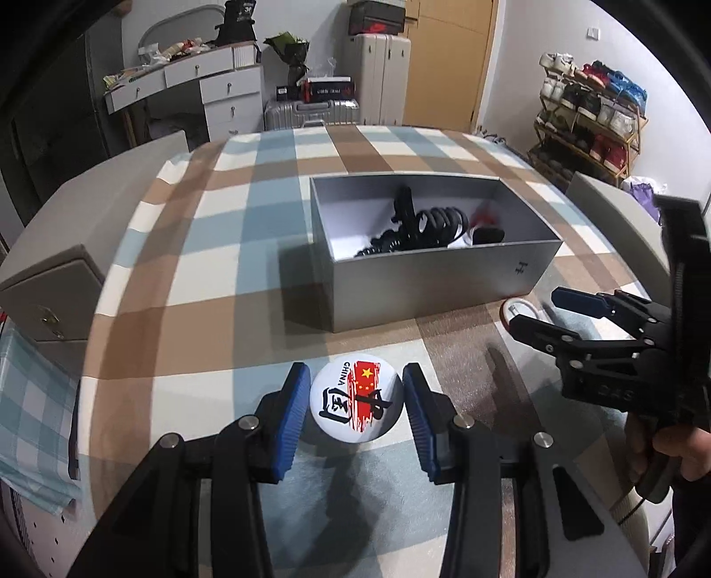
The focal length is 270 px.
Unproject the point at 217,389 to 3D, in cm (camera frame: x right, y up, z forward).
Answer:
(-8.6, -5.3, 14.8)

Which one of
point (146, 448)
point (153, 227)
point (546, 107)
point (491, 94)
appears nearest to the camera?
point (146, 448)

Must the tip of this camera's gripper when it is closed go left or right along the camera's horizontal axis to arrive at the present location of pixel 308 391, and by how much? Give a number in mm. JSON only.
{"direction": "left", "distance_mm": 20}

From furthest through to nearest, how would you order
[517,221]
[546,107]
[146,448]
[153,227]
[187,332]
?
[546,107]
[153,227]
[517,221]
[187,332]
[146,448]

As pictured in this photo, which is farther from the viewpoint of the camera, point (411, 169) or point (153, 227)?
point (411, 169)

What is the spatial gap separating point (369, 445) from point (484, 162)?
48.6cm

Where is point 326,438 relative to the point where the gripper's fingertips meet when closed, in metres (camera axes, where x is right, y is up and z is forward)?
(-0.016, -0.039, 0.007)

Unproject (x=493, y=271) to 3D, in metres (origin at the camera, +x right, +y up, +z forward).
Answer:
(0.094, 0.022, 0.169)

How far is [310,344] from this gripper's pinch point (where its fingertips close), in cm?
5.2

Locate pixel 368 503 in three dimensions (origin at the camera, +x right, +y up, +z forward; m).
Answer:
(0.007, -0.105, 0.115)

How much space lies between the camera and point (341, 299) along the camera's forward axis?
0.498ft

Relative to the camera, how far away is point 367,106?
4.093ft

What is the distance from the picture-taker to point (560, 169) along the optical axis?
1072 mm

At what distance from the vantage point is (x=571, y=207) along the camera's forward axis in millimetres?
352

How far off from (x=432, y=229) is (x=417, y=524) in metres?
0.192

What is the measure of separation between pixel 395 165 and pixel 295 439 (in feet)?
1.222

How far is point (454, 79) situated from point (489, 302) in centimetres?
233.0

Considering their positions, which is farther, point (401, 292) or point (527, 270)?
point (527, 270)

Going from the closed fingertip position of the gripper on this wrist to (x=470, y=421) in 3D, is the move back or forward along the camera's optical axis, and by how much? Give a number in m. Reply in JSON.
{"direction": "back", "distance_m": 0.056}

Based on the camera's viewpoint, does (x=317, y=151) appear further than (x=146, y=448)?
Yes

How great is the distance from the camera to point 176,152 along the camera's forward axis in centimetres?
36.0

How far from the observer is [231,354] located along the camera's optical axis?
164mm

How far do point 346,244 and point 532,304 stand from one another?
0.170 m

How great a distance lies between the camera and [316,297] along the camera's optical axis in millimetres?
197

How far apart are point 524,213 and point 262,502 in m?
0.285

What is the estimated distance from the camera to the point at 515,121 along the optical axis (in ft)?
4.935

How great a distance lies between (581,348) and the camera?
10.9cm
